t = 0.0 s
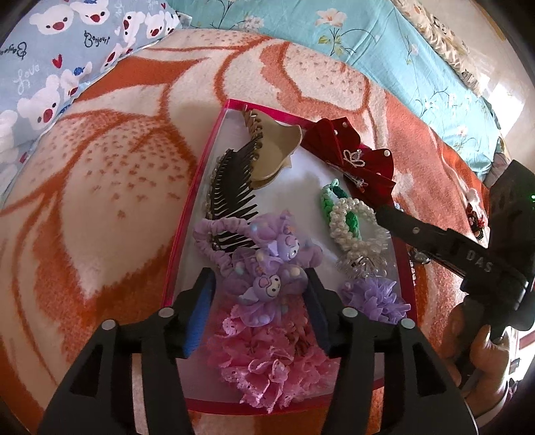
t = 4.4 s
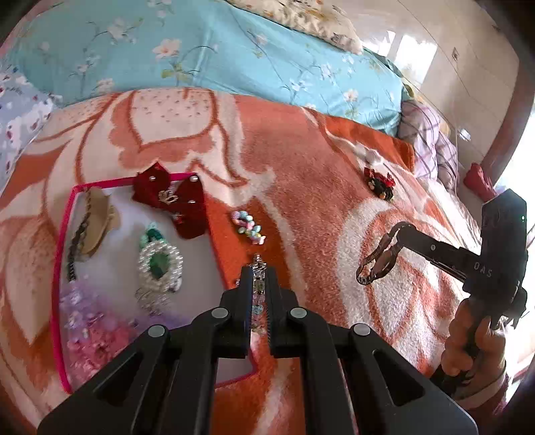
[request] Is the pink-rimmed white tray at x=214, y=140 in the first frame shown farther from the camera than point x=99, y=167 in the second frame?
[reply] no
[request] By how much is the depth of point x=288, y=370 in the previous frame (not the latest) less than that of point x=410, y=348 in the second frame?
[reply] 10.0 cm
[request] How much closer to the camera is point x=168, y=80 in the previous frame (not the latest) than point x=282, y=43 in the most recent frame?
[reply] 14.7 cm
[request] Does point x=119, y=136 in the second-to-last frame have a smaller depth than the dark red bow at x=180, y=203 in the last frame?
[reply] yes
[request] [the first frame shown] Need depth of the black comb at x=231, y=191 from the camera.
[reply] 15.2 cm
